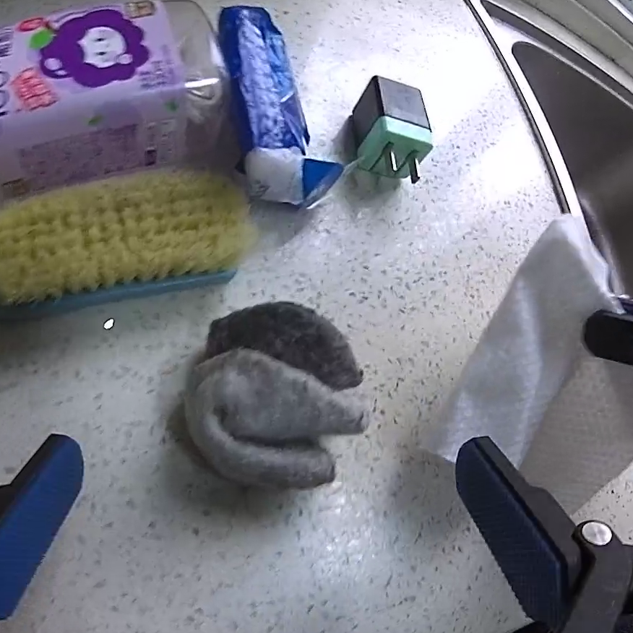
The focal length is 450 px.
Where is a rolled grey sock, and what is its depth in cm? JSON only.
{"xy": [267, 394], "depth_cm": 12.6}
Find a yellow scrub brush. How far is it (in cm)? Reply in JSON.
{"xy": [108, 235], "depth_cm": 12.0}
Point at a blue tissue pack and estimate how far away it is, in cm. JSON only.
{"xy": [264, 105], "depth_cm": 13.3}
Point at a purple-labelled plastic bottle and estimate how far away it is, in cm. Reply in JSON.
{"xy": [72, 98], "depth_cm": 10.6}
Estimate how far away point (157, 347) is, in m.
0.140
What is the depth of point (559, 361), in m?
0.131
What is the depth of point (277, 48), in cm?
14.5
